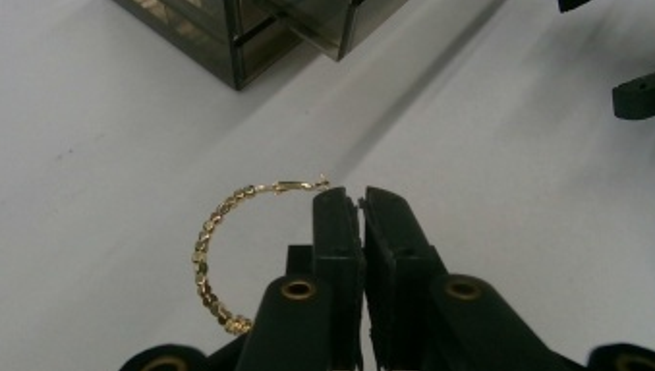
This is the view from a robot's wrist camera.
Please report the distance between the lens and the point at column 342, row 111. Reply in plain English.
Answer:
Roughly 259 mm.
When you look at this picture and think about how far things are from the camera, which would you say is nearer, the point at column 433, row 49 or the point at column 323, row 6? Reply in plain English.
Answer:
Pretty sure it's the point at column 323, row 6.
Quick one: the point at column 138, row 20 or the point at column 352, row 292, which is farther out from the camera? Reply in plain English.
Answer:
The point at column 138, row 20 is more distant.
